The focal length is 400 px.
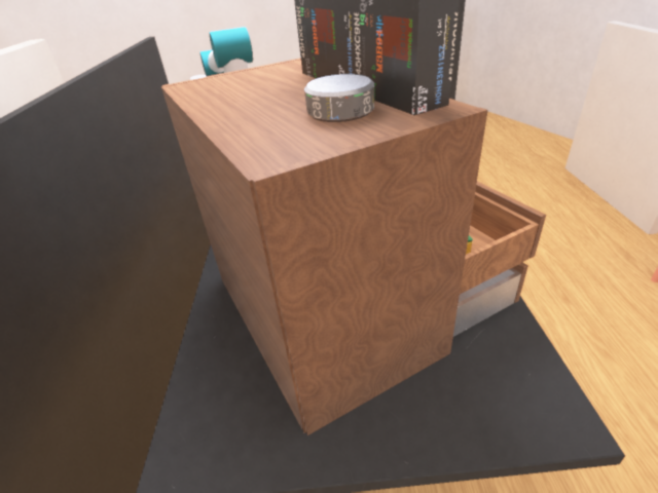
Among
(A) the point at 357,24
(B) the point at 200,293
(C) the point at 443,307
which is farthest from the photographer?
(B) the point at 200,293

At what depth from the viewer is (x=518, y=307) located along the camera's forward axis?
2.644 feet

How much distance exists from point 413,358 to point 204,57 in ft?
2.921

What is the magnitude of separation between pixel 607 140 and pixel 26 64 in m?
2.812

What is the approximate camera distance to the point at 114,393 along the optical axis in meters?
0.841

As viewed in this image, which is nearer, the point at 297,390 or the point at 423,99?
the point at 423,99

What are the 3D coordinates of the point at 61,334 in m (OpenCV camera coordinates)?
(-0.465, 0.153, 0.696)

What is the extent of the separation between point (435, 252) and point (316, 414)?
303 mm

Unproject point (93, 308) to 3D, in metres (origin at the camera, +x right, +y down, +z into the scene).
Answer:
(-0.468, 0.123, 0.796)

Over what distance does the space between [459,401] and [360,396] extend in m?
0.161

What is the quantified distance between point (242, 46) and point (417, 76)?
469 millimetres

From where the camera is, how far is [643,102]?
2.007 meters

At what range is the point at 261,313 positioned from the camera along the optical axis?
1.919 feet

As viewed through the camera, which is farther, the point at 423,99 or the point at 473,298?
the point at 473,298

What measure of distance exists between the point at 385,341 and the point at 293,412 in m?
0.198

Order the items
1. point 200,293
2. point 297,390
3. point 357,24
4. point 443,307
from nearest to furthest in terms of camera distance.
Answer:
point 357,24, point 297,390, point 443,307, point 200,293

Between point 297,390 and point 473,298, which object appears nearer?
point 297,390

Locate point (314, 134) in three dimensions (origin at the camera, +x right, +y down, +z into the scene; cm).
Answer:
(-1.7, -12.7, 45.1)

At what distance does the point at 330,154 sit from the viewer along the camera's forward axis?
1.315 ft

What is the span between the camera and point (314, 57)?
62.8cm

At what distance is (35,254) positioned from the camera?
0.655m

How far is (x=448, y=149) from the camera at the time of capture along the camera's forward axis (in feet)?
1.539

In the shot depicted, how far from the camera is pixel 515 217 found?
0.725 meters
